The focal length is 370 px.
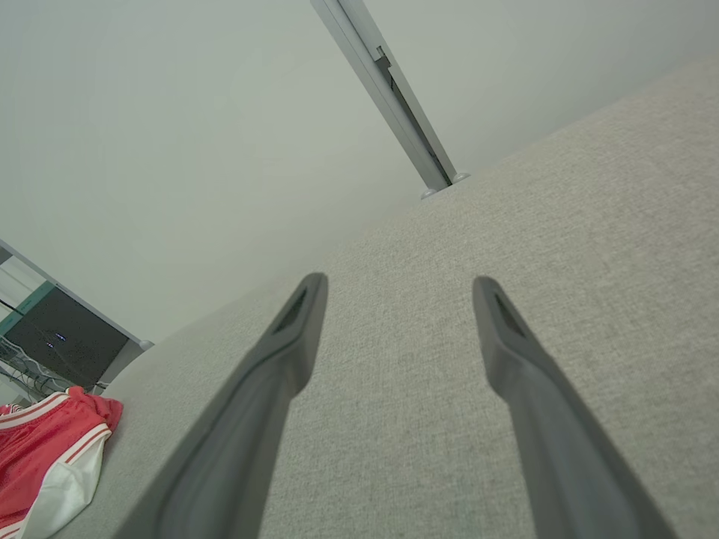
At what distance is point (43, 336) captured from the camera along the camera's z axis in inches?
79.93

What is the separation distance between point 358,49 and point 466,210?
406 millimetres

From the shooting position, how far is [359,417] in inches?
8.87

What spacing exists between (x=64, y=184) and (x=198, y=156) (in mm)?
340

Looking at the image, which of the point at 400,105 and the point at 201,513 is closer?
the point at 201,513

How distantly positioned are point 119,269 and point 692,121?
1.133 metres

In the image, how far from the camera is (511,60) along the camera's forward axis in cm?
54.4

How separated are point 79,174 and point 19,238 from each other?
0.310 m

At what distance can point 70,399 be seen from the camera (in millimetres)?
455

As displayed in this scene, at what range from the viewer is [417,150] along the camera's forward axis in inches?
26.40

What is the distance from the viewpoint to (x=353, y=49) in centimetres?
58.4

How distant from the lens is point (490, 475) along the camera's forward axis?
0.157 m

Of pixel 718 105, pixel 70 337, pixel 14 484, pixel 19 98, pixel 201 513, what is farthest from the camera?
pixel 70 337

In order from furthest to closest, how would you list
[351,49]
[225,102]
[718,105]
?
1. [225,102]
2. [351,49]
3. [718,105]

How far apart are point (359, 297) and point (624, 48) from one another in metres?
0.568

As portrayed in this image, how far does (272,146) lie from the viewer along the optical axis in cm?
71.0

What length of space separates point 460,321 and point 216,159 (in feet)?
2.199

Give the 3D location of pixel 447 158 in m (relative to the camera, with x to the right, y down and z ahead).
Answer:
(0.163, -0.208, 0.665)

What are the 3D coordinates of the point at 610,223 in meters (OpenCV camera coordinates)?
(0.155, -0.029, 0.210)

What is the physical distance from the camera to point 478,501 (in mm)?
154

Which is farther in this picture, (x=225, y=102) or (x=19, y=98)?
(x=19, y=98)

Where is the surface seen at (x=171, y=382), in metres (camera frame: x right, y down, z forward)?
(-0.216, 0.130, 0.447)
